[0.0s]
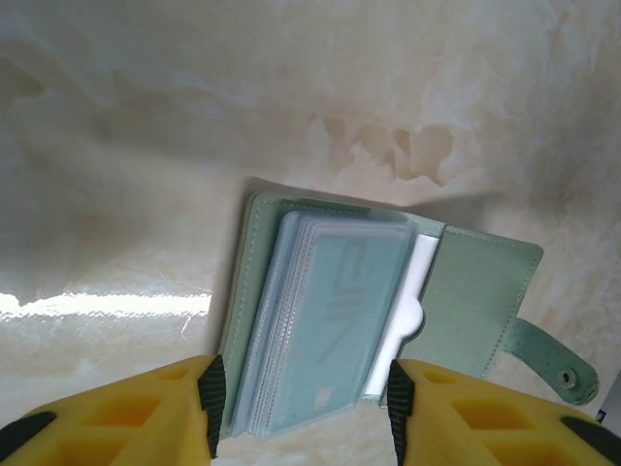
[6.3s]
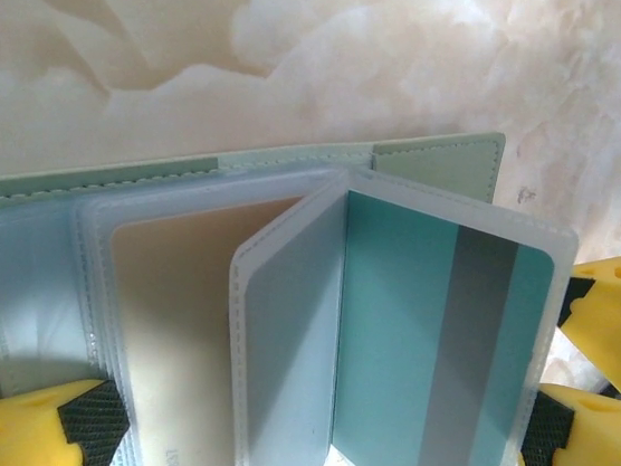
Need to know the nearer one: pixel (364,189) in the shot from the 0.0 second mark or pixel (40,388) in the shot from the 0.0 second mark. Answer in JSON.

{"result": "pixel (40,388) in the shot from the 0.0 second mark"}

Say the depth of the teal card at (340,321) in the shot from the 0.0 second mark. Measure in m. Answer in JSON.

{"result_m": 0.161}

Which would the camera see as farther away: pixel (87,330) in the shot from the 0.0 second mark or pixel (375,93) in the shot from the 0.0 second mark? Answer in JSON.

{"result": "pixel (375,93) in the shot from the 0.0 second mark"}

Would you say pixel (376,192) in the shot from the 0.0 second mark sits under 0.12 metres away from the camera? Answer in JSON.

{"result": false}

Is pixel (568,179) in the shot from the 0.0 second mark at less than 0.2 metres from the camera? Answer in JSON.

{"result": false}

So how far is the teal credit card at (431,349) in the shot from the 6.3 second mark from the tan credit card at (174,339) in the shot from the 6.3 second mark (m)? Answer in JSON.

{"result_m": 0.059}

